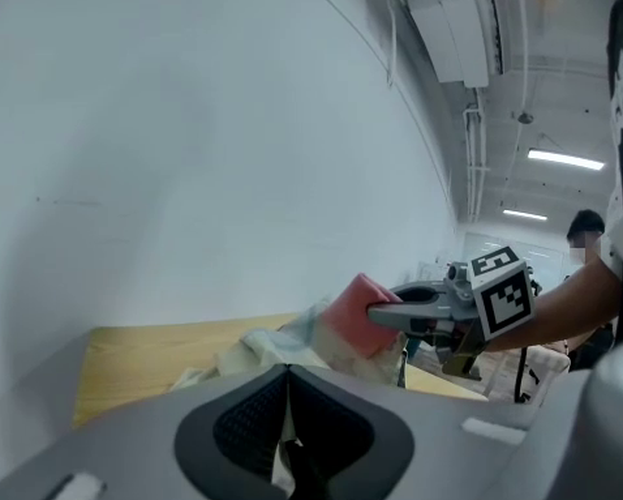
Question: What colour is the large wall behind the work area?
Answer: White, slightly bluish

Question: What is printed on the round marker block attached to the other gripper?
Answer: The block is a cube, not round; it has black-and-white square patterns.

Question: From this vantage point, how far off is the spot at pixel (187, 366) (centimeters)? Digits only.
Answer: 26.3

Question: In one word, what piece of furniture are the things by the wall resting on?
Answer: Table

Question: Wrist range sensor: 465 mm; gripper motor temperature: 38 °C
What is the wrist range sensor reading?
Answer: The wrist range sensor reads 465 mm.

